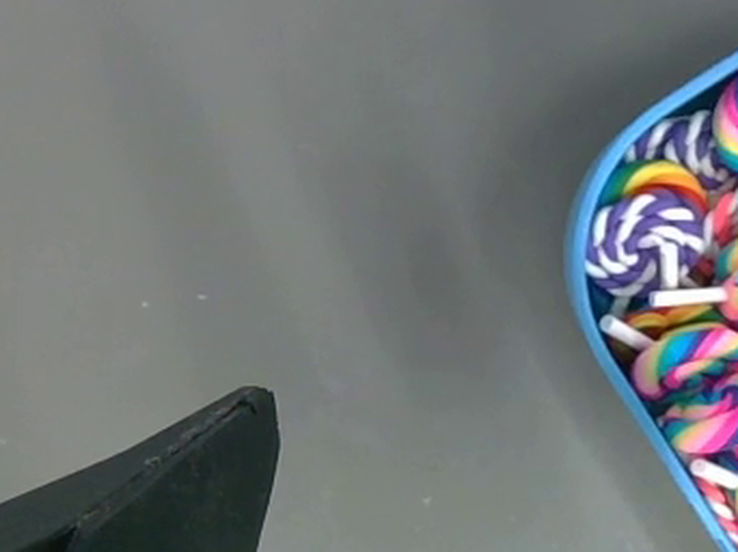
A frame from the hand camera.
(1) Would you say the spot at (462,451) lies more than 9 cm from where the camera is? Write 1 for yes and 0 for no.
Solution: 1
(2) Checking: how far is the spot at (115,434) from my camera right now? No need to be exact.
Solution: Close to 23 cm.
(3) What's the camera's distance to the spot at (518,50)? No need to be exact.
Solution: 20 cm from the camera.
